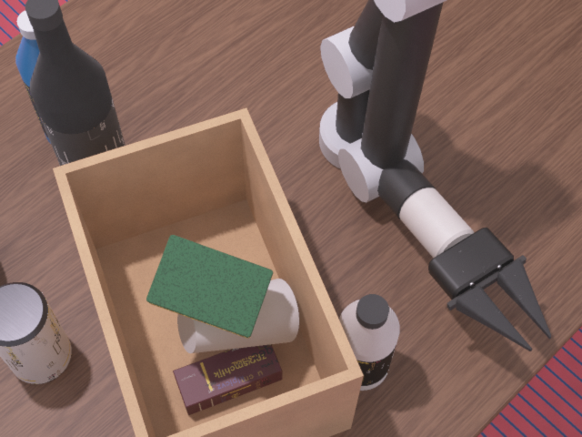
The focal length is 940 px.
proximity winner the point at (47, 179) vs the box at (226, 376): the box at (226, 376)
camera range gap the point at (547, 419) over the bottle at (371, 337): 943 millimetres
the sponge at (209, 286) observed depth: 879 millimetres
Distance (the box at (226, 376), the bottle at (371, 337)): 168 millimetres
depth to the point at (158, 292): 875 millimetres
closer: the point at (234, 187) or the point at (95, 299): the point at (95, 299)
